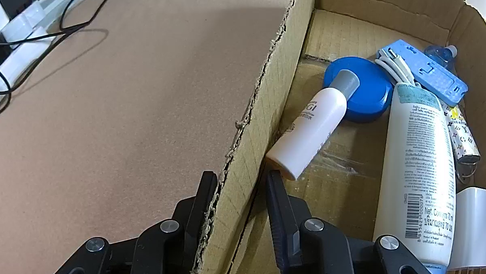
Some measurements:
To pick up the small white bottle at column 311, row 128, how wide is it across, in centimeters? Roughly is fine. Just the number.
2
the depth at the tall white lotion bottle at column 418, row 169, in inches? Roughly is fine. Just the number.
4
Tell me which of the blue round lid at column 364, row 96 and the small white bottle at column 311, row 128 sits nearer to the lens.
small white bottle
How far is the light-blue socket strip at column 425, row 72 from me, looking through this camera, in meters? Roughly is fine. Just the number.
0.15
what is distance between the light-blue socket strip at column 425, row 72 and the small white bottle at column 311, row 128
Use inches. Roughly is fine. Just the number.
5
